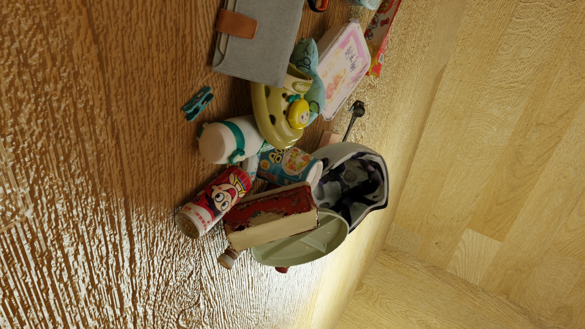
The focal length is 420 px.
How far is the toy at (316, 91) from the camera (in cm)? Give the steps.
Edges: (300, 39), (315, 118)
True size ~ 13.7 cm
Apparent size = sqrt((315 - 300)**2 + (118 - 39)**2) = 80 px
Distance = focal length * true size / apparent size = 420 * 13.7 / 80 = 71.9 cm
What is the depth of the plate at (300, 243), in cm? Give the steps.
Edges: (262, 264), (342, 218)
True size ~ 21.0 cm
Apparent size = sqrt((342 - 262)**2 + (264 - 218)**2) = 92 px
Distance = focal length * true size / apparent size = 420 * 21.0 / 92 = 95.9 cm
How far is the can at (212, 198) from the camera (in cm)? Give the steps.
Edges: (181, 231), (247, 173)
True size ~ 14.0 cm
Apparent size = sqrt((247 - 181)**2 + (231 - 173)**2) = 88 px
Distance = focal length * true size / apparent size = 420 * 14.0 / 88 = 66.8 cm
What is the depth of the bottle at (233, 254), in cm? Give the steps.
Edges: (276, 184), (222, 266)
True size ~ 19.6 cm
Apparent size = sqrt((276 - 222)**2 + (266 - 184)**2) = 98 px
Distance = focal length * true size / apparent size = 420 * 19.6 / 98 = 84.0 cm
